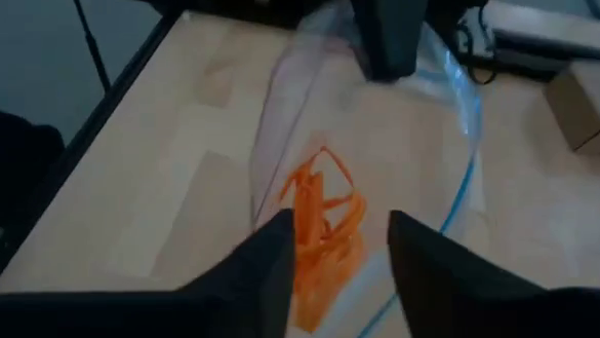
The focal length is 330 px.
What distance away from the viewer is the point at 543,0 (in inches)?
81.79

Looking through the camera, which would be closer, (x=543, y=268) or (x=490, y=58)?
(x=543, y=268)

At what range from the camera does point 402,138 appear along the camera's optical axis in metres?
0.384

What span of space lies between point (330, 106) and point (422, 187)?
14.3 centimetres

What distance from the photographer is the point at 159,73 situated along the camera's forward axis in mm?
414

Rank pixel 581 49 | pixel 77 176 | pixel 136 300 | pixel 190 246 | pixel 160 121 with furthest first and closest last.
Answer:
1. pixel 581 49
2. pixel 160 121
3. pixel 77 176
4. pixel 190 246
5. pixel 136 300

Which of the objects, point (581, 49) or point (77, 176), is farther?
point (581, 49)

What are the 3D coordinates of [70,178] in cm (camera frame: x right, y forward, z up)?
(-22.6, 32.9, -0.9)

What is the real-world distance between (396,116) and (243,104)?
185 mm

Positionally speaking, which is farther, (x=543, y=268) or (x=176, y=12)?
(x=176, y=12)

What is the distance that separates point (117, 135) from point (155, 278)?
16.7 cm

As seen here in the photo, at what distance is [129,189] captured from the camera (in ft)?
1.072

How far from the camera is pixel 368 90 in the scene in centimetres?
42.2

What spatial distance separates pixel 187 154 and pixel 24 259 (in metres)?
0.163

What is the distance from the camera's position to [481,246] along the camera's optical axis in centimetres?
31.9

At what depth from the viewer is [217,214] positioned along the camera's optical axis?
319 millimetres

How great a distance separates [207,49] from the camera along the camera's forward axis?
0.443 meters

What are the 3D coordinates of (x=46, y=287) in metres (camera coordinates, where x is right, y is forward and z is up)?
(-0.208, 0.275, -0.097)

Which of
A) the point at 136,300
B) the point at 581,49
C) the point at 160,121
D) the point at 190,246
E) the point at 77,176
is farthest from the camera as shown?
the point at 581,49

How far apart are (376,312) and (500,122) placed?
289 mm

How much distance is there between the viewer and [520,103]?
0.429 m

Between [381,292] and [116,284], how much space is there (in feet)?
0.741

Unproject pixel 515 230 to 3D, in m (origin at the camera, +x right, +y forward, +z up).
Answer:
(0.219, 0.330, -0.063)
